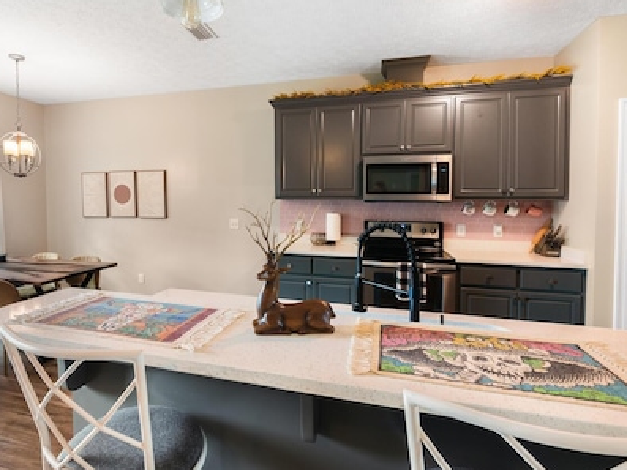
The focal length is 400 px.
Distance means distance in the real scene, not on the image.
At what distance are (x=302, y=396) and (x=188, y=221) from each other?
12.7 ft

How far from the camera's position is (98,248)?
4.84 m

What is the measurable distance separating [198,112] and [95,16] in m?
1.84

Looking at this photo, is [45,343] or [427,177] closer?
[45,343]

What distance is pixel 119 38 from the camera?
2955 mm

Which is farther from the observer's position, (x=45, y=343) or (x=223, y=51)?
(x=223, y=51)

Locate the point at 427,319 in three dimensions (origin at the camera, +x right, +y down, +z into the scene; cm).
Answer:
(38, 30, 147)

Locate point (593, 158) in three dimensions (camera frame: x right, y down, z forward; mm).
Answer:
(1914, -540, 3119)

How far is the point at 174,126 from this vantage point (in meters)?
4.48

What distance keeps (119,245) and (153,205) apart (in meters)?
0.74

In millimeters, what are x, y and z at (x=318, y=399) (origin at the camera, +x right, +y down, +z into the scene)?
(2, 449, 1094)

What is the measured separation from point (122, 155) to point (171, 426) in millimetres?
4367

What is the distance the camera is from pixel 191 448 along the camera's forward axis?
1.05m

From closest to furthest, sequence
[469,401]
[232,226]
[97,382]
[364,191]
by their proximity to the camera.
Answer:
[469,401]
[97,382]
[364,191]
[232,226]

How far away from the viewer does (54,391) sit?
2.96ft

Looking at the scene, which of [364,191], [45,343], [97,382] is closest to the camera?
[45,343]

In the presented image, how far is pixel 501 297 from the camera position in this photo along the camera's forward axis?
10.8ft

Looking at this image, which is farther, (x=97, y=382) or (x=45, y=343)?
(x=97, y=382)

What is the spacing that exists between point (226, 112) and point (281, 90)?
0.67 metres

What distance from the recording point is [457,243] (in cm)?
395

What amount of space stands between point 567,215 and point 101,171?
16.1 feet

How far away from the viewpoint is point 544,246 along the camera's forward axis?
11.9 ft

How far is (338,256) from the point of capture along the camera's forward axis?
3591 millimetres
